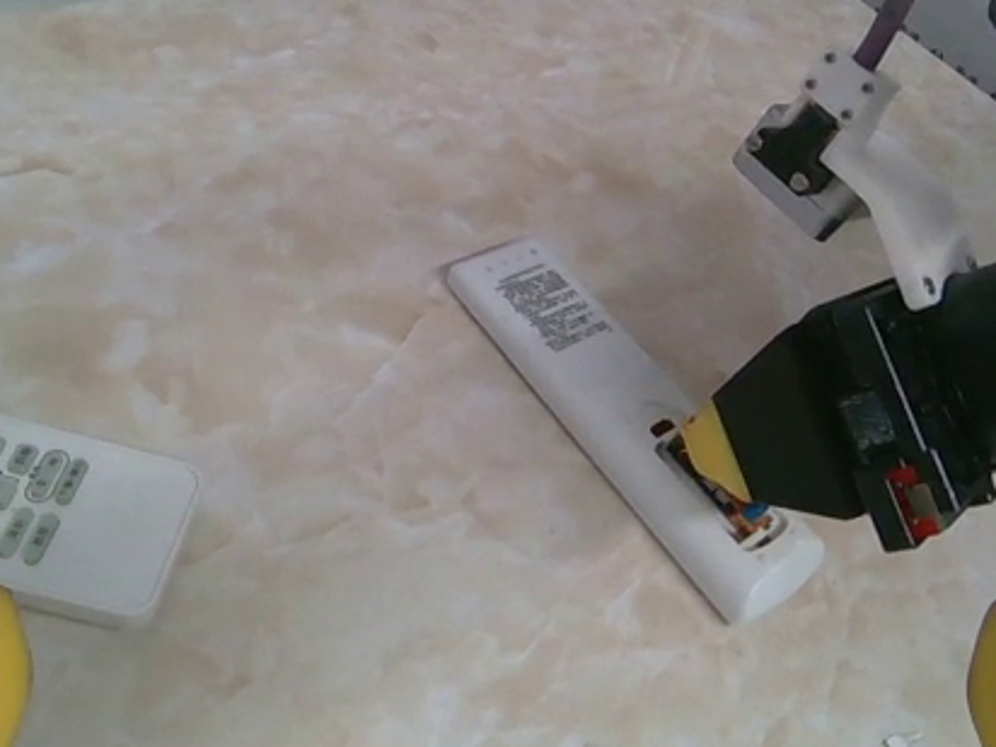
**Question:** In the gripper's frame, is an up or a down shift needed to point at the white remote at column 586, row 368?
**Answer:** You'd move down.

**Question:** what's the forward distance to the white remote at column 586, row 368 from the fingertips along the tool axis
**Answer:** 25.8 centimetres in the pointing direction.

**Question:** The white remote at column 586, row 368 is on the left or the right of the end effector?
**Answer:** Right, that's it.

